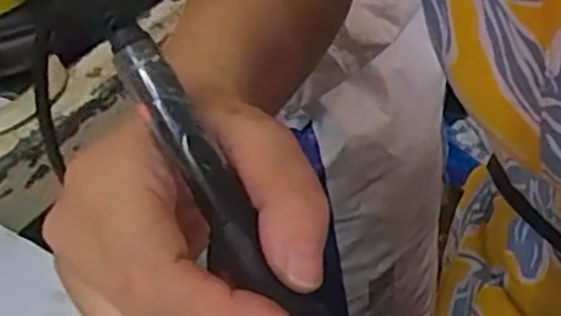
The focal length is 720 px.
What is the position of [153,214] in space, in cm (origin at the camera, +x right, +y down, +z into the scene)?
(-3.4, 1.6, 20.9)

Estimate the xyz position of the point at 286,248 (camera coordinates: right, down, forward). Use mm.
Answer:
(2, 27, 215)

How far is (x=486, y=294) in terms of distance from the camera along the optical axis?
39.9 centimetres

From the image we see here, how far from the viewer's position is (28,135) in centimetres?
47.4

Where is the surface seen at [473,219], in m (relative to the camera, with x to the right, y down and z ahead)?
(0.121, 0.039, 0.439)

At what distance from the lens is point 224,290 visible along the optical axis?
20.2 centimetres

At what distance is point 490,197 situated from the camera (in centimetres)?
45.2

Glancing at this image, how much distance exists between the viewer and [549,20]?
21.9 centimetres

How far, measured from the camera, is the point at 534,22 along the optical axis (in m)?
0.22

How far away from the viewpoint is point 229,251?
0.22 meters

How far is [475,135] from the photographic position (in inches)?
42.77

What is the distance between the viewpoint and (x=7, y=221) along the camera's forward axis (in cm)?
46.9

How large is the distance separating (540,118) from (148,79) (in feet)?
0.42
